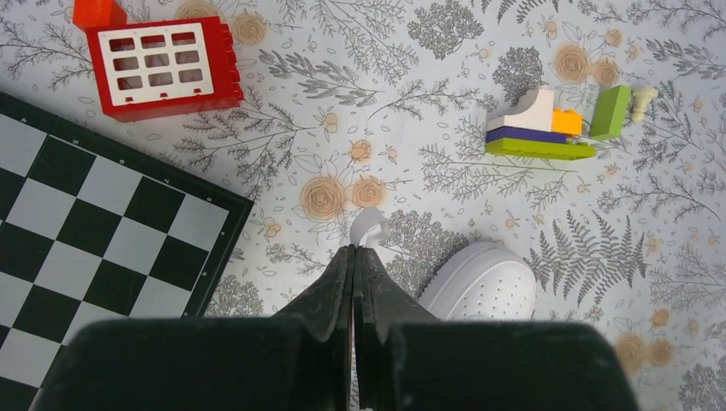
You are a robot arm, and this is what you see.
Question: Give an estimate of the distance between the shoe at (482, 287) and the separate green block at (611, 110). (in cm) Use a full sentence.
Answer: Between the shoe at (482, 287) and the separate green block at (611, 110), the distance is 22.4 cm.

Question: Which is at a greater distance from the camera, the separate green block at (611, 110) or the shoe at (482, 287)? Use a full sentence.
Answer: Depth comparison of the separate green block at (611, 110) and the shoe at (482, 287): the farther is the separate green block.

